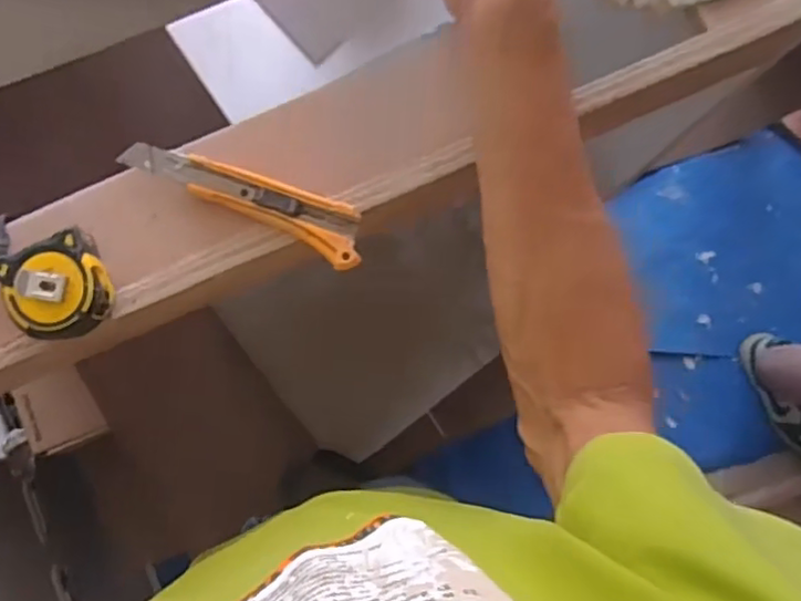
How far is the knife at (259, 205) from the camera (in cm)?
46.6
